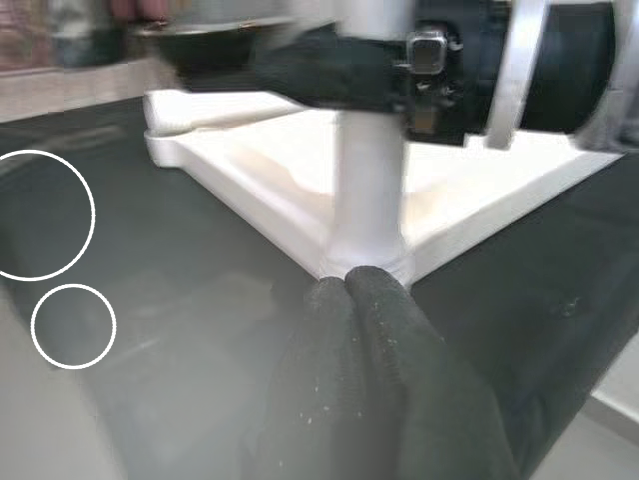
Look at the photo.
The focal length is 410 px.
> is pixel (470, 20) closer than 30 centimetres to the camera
yes
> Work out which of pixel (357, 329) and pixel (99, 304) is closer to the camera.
pixel (357, 329)
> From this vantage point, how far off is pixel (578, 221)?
31.1 centimetres
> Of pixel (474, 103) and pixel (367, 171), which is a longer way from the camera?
pixel (367, 171)
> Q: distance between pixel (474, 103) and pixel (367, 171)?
5.4 centimetres
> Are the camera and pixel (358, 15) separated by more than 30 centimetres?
no
